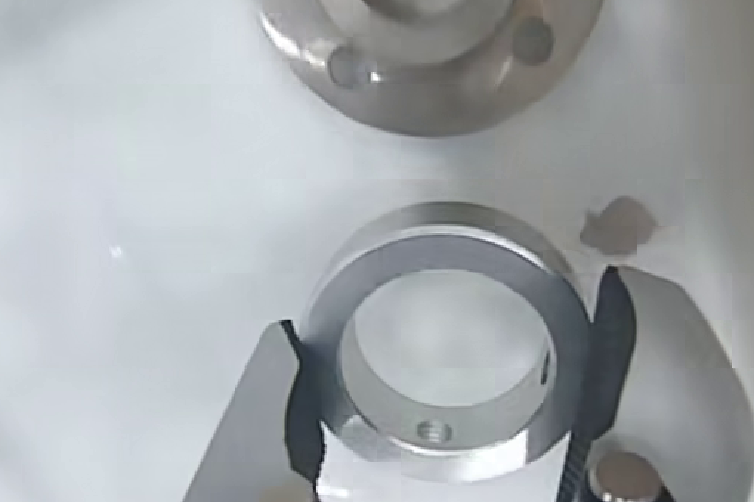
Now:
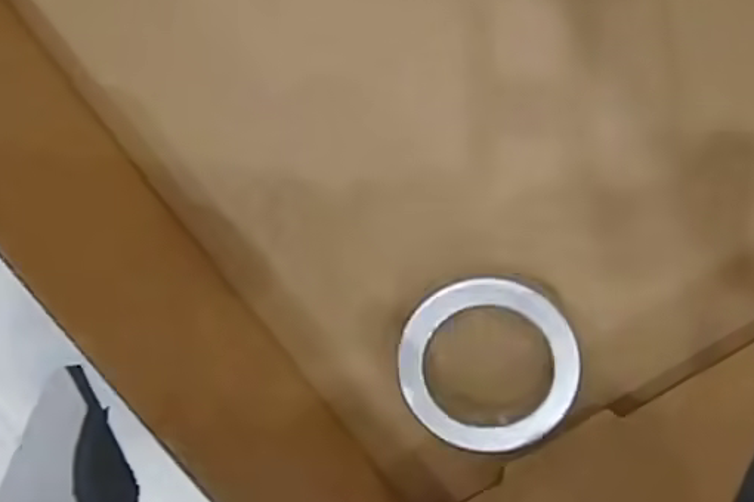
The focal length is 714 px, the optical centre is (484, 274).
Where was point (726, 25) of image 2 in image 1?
out of view
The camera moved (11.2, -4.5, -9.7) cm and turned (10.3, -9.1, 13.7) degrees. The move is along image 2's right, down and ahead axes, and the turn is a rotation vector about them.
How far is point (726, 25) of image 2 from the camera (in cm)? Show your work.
Match in image 1: out of view, so can't triangulate
Estimated depth ≈ 17.2 cm
